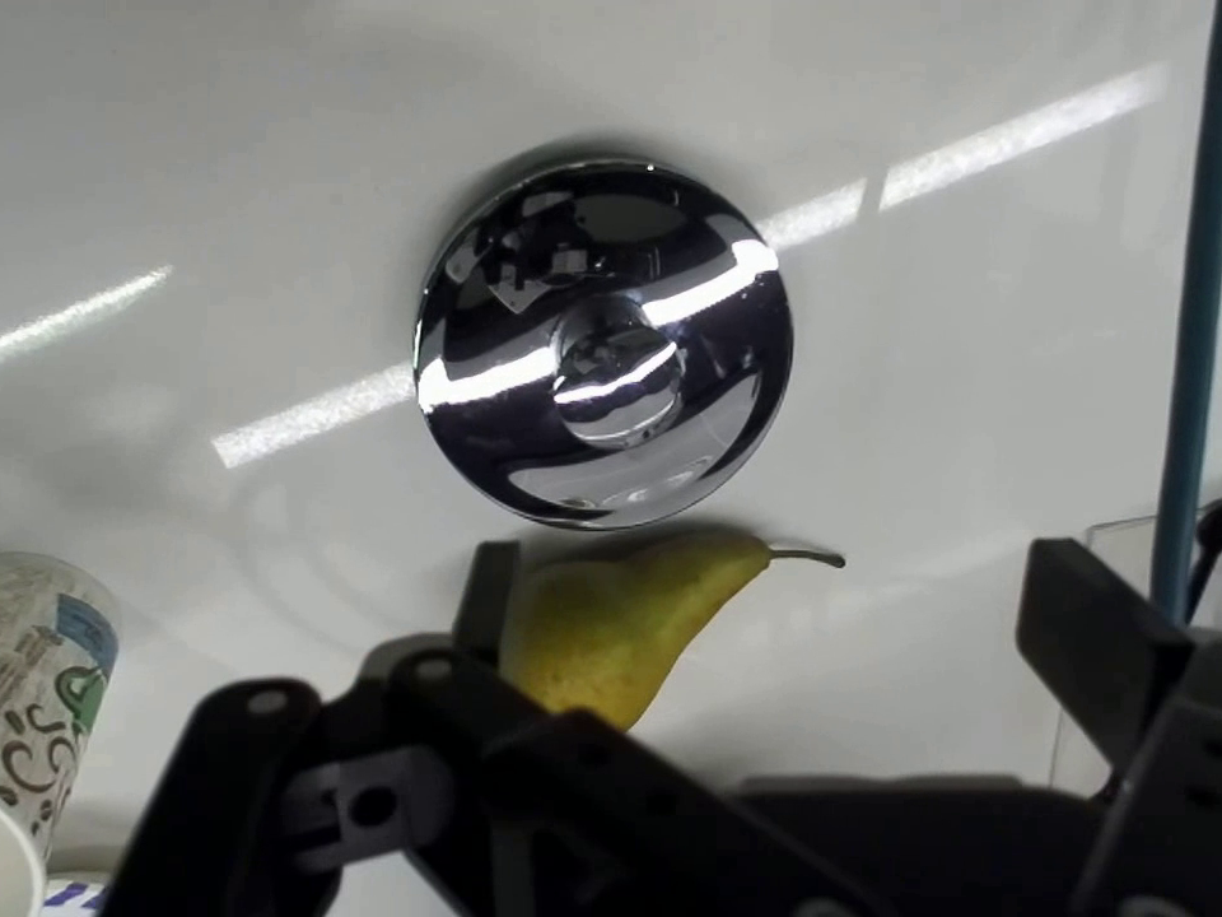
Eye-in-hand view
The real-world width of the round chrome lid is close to 12.5 cm.
